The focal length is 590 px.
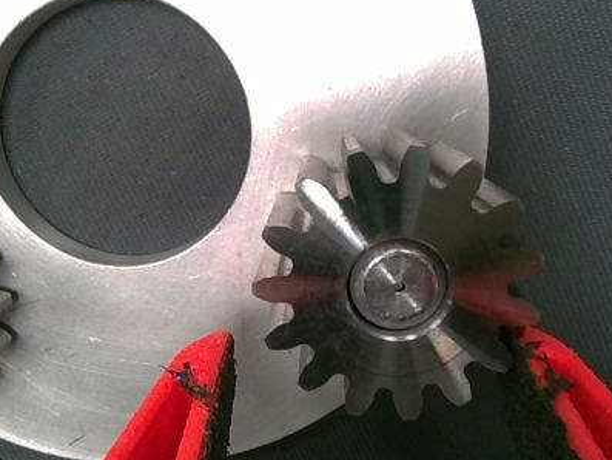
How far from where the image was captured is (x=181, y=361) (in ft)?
0.280

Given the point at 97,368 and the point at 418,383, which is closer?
the point at 418,383

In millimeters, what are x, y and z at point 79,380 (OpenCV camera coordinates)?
(-46, 31, 123)

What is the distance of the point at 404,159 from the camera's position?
8.5 centimetres

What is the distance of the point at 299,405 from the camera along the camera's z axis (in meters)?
0.126

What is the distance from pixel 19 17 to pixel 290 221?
0.214 ft

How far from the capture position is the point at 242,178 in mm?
118

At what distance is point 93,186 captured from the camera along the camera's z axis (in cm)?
12.0

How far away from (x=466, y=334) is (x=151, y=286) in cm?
6.3

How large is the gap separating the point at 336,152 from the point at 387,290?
3.2 cm

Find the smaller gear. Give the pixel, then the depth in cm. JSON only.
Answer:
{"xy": [400, 278], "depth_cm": 8.7}

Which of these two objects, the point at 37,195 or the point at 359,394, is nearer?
the point at 359,394

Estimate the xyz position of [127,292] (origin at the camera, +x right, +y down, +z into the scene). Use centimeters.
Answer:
(-3.6, 1.2, 12.0)

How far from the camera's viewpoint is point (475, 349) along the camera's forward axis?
0.090m

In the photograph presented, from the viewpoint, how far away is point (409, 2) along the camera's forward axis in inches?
4.08

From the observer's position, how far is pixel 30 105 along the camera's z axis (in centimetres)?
11.7

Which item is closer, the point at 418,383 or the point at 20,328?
the point at 418,383

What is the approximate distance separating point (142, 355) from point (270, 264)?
0.154 feet
